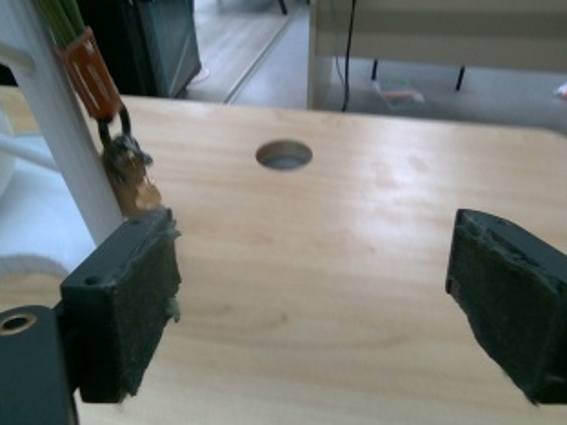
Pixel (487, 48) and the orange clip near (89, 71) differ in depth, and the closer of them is the orange clip near (89, 71).
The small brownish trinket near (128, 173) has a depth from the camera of 8 inches.
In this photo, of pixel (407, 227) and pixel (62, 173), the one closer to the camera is pixel (62, 173).
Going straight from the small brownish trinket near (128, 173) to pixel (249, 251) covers 4 inches.
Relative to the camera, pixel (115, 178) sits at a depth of 8 inches.
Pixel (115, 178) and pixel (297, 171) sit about 6 inches from each other.
